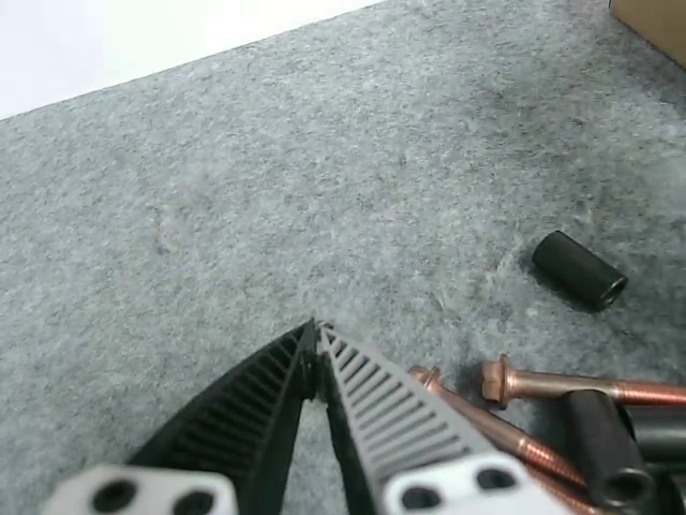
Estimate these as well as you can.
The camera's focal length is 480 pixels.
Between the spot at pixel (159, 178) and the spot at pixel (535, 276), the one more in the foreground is the spot at pixel (535, 276).
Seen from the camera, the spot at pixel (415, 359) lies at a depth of 0.197 m.
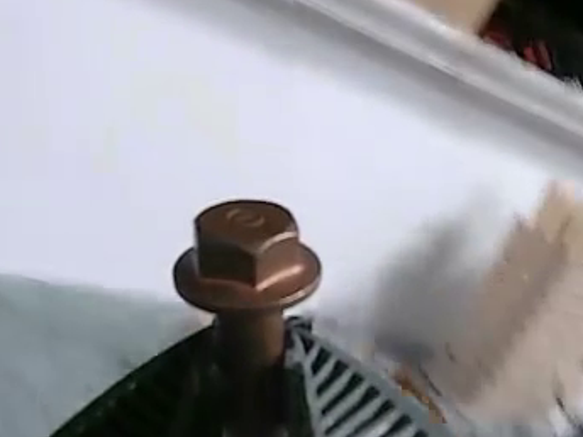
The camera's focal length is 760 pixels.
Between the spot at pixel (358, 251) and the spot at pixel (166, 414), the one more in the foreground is the spot at pixel (166, 414).
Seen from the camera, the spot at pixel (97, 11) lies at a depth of 0.450 m.
